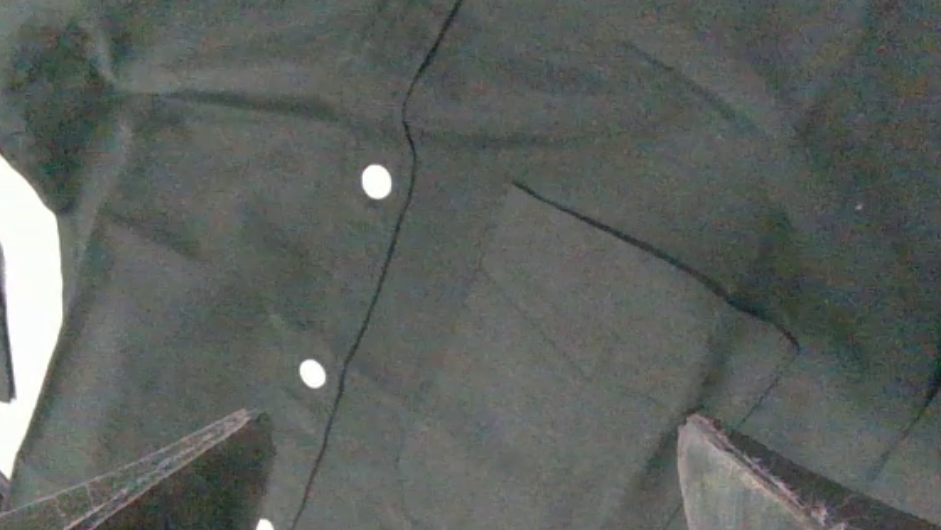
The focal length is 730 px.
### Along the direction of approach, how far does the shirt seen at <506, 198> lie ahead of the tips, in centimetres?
10.8 centimetres

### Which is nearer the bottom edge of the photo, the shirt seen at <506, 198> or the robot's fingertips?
The robot's fingertips

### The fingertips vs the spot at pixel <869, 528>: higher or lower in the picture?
Higher

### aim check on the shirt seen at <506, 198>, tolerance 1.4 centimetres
No

